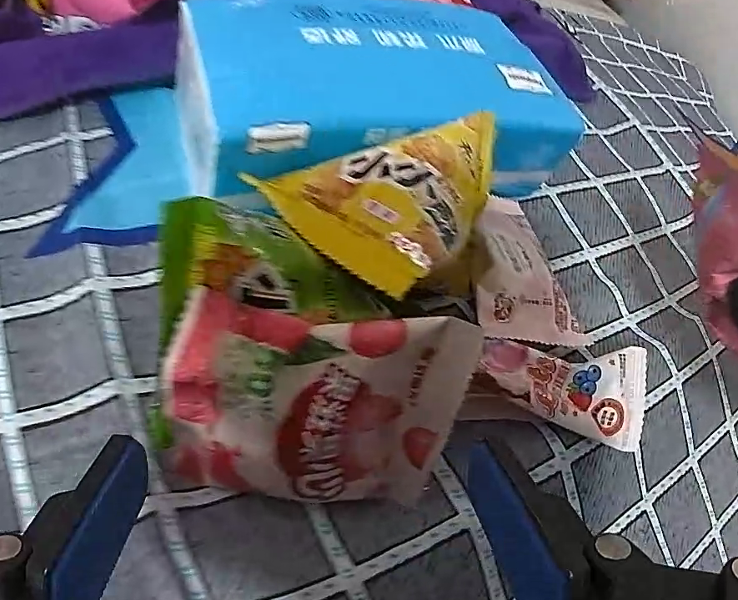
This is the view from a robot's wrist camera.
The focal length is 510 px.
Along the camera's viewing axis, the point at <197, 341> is 11.5 cm out.
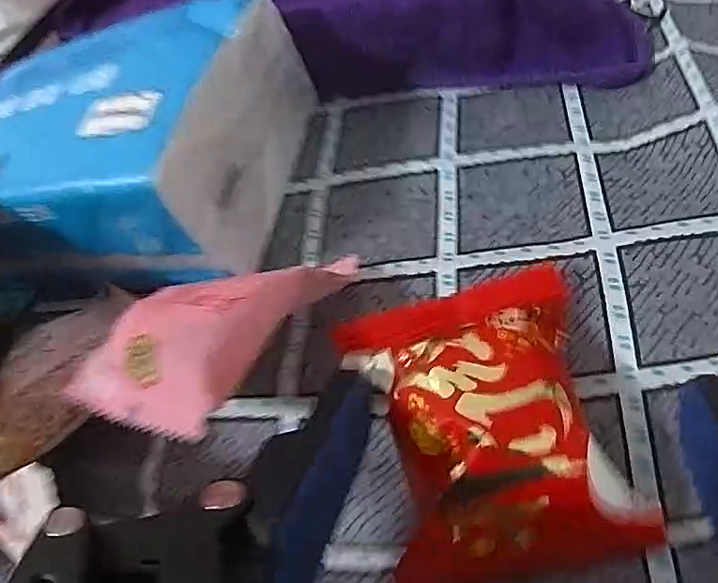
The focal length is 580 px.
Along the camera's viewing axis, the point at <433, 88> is 19.9 cm out.
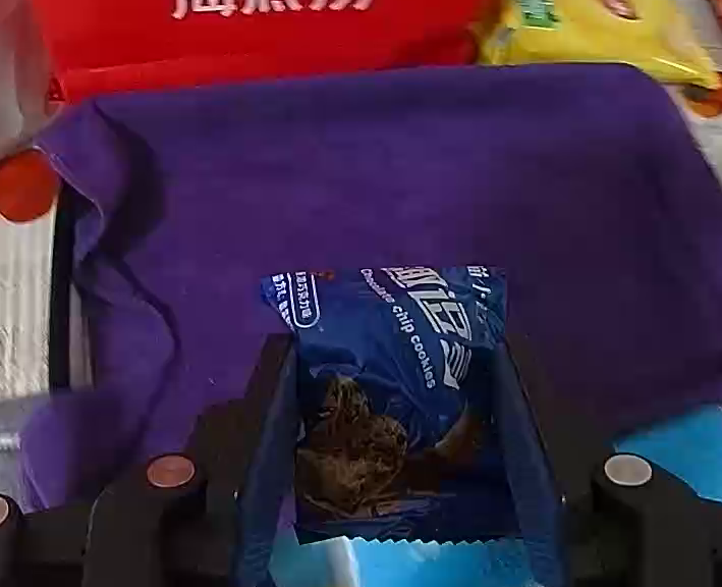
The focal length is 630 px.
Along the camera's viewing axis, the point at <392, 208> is 31.0 cm out.
